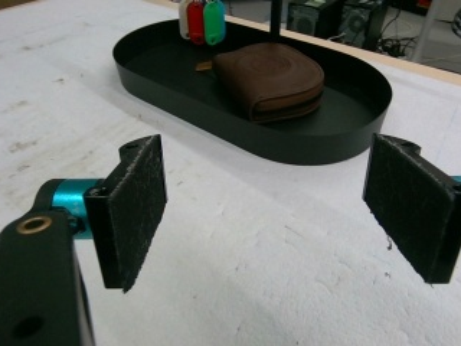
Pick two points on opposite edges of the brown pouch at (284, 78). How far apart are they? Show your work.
Real size ~ 9.0 cm
Edges: (226, 88), (323, 73)
Size in the image = sqrt((323 - 226)**2 + (88 - 73)**2) = 98 px
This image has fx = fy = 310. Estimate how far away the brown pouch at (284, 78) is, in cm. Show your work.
Distance = focal length * real size / size in the image = 310 * 9.0 / 98 = 28.5 cm
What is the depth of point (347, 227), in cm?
20.0
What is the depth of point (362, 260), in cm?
18.3
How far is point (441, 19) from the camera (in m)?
1.433
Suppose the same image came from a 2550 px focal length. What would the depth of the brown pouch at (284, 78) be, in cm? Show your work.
Distance = focal length * real size / size in the image = 2550 * 9.0 / 98 = 234.2 cm
